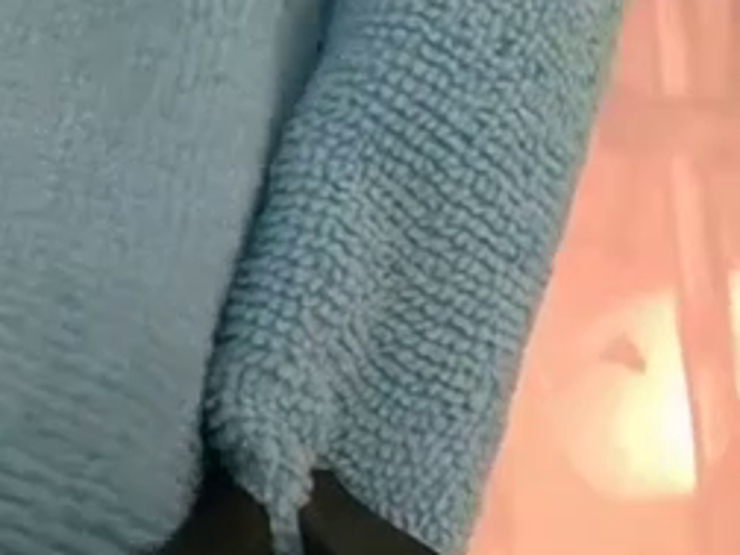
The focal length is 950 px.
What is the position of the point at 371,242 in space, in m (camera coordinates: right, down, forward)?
(0.000, -0.004, 0.119)

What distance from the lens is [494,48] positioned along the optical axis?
0.133m

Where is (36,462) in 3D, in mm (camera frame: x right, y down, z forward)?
(-34, 19, 92)

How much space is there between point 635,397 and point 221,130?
0.081 meters

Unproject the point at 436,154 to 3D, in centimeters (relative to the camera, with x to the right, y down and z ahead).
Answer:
(0.8, -1.5, 12.5)

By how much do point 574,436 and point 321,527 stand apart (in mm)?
68

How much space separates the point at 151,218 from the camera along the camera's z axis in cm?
11.0

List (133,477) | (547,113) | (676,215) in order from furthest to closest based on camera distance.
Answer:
(676,215), (547,113), (133,477)

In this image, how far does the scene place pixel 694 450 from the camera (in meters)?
0.167

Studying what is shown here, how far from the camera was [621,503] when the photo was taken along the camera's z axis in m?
0.151

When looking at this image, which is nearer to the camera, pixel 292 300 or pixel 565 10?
pixel 292 300

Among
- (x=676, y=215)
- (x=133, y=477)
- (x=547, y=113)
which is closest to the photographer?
(x=133, y=477)

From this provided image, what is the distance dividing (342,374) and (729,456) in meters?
0.090

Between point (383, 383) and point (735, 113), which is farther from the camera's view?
point (735, 113)

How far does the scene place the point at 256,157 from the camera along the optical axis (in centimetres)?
12.2

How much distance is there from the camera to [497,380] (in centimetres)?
12.2

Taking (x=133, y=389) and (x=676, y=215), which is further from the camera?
(x=676, y=215)

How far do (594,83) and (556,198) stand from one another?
0.061 feet

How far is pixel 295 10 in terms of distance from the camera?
136 millimetres

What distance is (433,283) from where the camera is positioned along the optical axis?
4.75 inches

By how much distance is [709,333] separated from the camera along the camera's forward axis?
17.8cm

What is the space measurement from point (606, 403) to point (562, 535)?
0.94 inches

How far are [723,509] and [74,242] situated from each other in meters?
0.119
